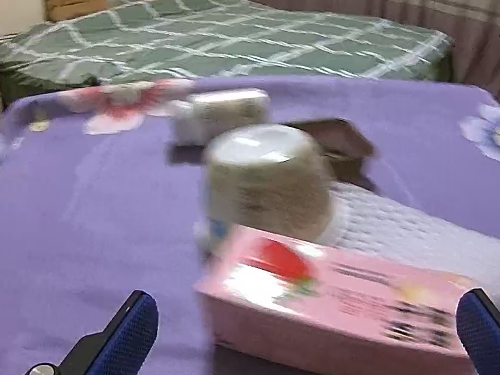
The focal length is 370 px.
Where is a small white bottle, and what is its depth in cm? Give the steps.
Position in the image: (225, 112)
Opposite edges: (172, 123), (268, 112)
Apparent span = √((268 − 172)² + (123 − 112)²) = 97 px
Actual span ≈ 8.5 cm
Distance from the camera = focal length × actual span / apparent span = 370 × 8.5 / 97 = 32.4 cm
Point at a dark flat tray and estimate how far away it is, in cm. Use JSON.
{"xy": [335, 142], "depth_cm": 31.4}
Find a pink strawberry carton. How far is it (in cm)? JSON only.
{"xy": [335, 310], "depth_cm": 14.7}
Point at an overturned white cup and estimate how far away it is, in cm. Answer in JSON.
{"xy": [267, 184], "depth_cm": 19.8}
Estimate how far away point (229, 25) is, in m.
1.748
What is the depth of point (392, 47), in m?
1.480
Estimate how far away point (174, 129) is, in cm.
30.9
